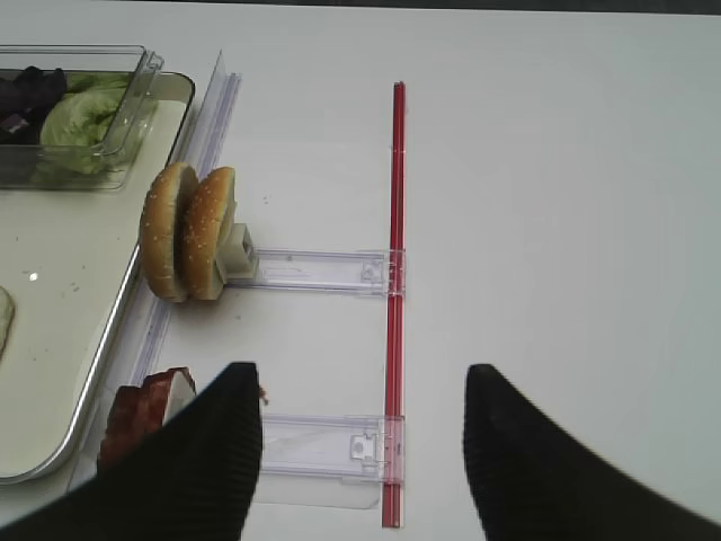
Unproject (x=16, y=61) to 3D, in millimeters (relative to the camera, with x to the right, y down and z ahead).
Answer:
(-327, -181, 522)

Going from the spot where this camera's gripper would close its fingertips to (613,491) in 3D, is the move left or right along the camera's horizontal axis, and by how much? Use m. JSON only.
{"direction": "right", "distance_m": 0.031}

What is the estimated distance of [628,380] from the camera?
14.10 inches

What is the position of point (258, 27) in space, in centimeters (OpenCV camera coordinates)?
(-11.5, -24.6, 60.3)

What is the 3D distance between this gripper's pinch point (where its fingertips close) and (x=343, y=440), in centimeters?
22.9

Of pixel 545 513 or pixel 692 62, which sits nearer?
pixel 545 513

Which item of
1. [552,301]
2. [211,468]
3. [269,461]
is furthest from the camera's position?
[552,301]

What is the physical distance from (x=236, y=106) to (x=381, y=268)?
0.230m

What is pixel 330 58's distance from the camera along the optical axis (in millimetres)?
570

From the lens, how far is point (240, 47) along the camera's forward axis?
57.9 cm

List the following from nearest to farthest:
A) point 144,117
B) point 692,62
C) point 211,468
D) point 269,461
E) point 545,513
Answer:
point 545,513 < point 211,468 < point 269,461 < point 144,117 < point 692,62

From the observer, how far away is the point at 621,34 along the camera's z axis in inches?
23.55

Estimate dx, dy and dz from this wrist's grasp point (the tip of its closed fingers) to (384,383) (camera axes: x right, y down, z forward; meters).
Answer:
(0.014, 0.051, 0.236)

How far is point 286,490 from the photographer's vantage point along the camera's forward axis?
1.038 ft

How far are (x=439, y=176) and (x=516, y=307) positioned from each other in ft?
0.450

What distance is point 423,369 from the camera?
362 mm

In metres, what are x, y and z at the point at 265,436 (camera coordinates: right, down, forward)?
(-0.060, 0.111, 0.335)

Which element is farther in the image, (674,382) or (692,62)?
(692,62)

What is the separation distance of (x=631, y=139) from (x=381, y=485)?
0.375 metres

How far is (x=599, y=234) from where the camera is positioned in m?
0.431

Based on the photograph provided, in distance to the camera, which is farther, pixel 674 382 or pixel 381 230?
pixel 381 230

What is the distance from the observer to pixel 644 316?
0.387m

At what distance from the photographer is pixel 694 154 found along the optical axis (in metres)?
0.485

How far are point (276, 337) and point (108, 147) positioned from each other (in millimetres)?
213

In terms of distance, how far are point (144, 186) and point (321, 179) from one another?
14.6cm

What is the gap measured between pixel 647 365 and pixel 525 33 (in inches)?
15.41

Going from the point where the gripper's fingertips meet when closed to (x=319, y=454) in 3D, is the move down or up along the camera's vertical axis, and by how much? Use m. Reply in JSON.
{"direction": "down", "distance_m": 0.087}
